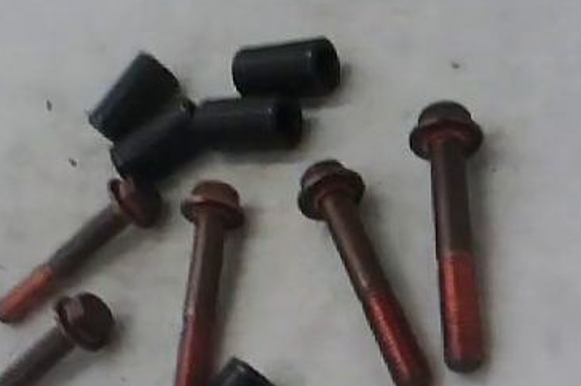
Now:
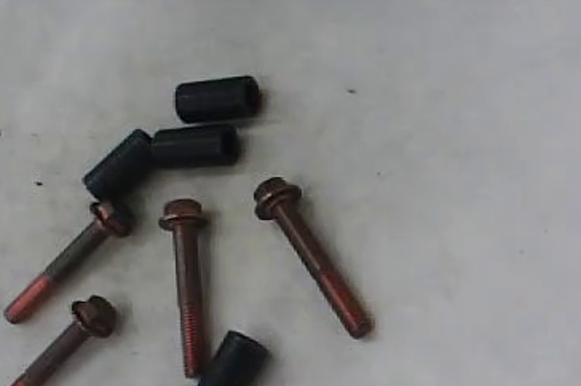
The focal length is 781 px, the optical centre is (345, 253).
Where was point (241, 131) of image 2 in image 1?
[311, 111]
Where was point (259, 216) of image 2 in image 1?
[303, 210]
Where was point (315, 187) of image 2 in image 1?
[388, 182]
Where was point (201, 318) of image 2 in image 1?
[209, 341]
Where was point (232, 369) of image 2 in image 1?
out of view
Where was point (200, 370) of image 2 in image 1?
out of view
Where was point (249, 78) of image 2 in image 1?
[324, 42]
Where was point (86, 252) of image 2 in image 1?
[98, 244]
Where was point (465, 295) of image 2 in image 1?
out of view
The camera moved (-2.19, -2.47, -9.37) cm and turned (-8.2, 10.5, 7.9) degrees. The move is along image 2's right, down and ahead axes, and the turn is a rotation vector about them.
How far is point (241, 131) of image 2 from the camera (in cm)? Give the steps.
Same point in image 1: (311, 111)
Lens distortion: small
Without the rotation = (311, 111) rotated by (8.2, -10.5, -7.9) degrees = (132, 3)
Parallax in y = 3 − 131 = -128 px
Pixels from centre = 3 − 253 = -250 px
Depth = (focal length × move down − pixels from centre × move ahead) ÷ parallax = (781 × (-2.47) − (-250) × (-9.37)) ÷ (-128) = (-1929.07 − 2342.5) ÷ (-128) = -4271.57 ÷ (-128) = 33.4 cm
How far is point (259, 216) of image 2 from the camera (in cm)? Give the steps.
Same point in image 1: (303, 210)
Lens distortion: small
Without the rotation = (303, 210) rotated by (8.2, -10.5, -7.9) degrees = (141, 110)
Parallax in x = 141 − 259 = -118 px
Pixels from centre = 141 − 345 = -204 px
Depth = (focal length × move right − pixels from centre × move ahead) ÷ parallax = (781 × (-2.19) − (-204) × (-9.37)) ÷ (-118) = (-1710.39 − 1911.48) ÷ (-118) = -3621.87 ÷ (-118) = 30.7 cm
